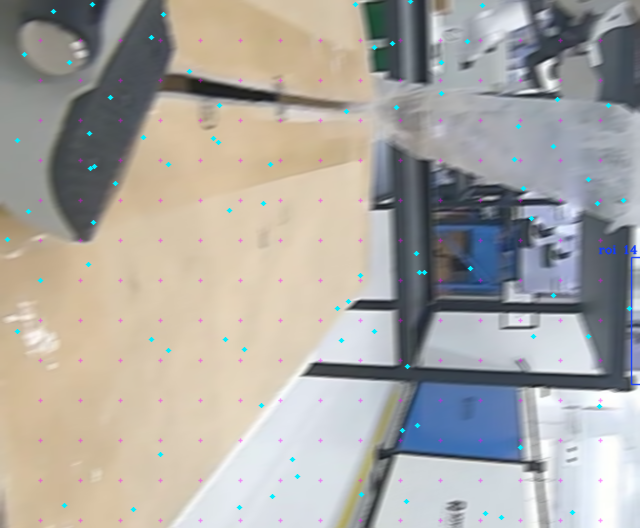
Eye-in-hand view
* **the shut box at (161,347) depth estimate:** 16.4 centimetres.
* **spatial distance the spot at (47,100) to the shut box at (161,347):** 9.4 centimetres.
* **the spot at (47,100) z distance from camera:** 8.2 centimetres.
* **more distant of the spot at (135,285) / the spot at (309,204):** The spot at (309,204).
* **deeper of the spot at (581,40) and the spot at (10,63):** The spot at (581,40).
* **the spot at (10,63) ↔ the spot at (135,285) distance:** 7.3 centimetres.
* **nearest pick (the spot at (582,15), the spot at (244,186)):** The spot at (244,186).
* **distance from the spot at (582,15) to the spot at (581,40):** 1.9 centimetres.
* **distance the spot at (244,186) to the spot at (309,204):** 7.2 centimetres.
